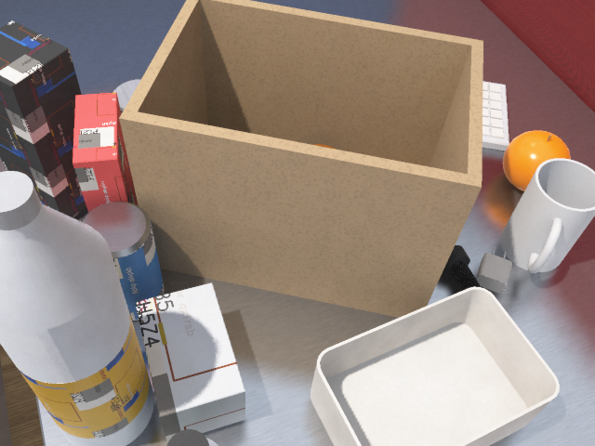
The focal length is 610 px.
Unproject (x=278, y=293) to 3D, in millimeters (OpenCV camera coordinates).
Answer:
(-21, 77, 665)

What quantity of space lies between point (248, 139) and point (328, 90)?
0.210 m

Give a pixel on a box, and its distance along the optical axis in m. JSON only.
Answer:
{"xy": [191, 360], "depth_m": 0.536}

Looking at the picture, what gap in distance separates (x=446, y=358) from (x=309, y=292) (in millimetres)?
158

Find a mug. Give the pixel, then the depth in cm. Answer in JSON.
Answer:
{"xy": [550, 215], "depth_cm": 63.3}

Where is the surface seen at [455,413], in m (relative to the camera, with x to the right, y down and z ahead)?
(0.153, 0.186, 0.590)

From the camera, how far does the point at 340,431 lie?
0.531m

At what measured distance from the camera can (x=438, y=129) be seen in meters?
0.688

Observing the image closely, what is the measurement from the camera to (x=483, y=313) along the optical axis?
2.030 feet

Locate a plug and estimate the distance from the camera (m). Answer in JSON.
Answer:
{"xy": [494, 271], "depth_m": 0.676}

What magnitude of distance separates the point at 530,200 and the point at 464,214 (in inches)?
7.09

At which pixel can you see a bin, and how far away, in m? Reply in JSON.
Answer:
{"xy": [433, 378], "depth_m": 0.612}

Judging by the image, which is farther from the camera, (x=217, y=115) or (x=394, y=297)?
(x=217, y=115)

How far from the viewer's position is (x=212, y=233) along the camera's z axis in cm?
60.3

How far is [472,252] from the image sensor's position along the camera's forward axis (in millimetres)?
717

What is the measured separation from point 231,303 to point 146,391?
0.146 metres

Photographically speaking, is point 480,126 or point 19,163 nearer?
point 480,126

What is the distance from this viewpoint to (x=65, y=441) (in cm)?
55.3

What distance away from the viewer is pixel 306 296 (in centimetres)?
66.0

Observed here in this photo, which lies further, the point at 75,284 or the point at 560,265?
the point at 560,265

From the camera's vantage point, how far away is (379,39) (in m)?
0.613
